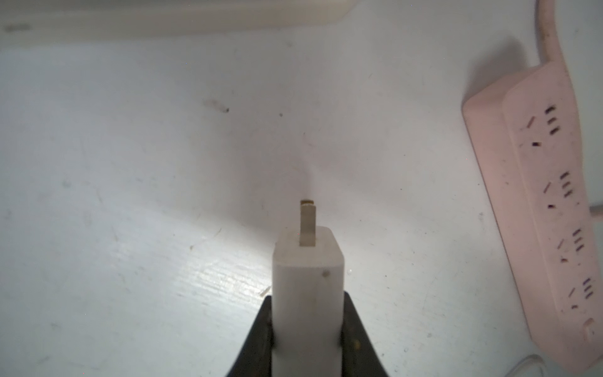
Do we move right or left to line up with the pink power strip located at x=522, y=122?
Right.
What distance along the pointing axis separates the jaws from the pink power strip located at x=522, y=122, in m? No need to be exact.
~0.06 m.
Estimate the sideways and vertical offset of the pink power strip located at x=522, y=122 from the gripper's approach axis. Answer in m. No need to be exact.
0.13 m right, then 0.06 m up.
